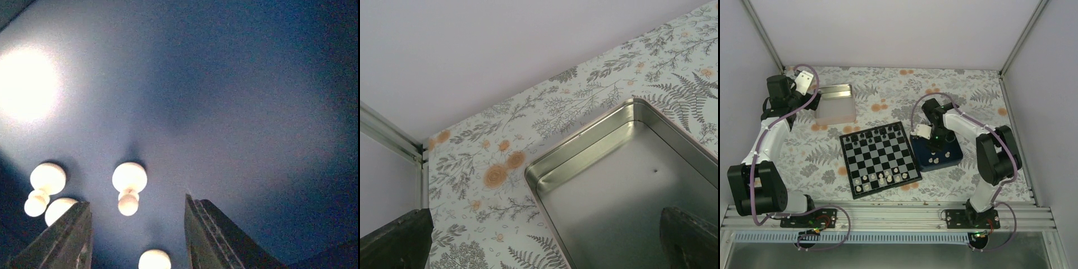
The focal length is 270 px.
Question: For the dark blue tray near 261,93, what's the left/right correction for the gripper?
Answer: Right by 47 mm

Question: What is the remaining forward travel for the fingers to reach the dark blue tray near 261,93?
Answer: Approximately 34 mm

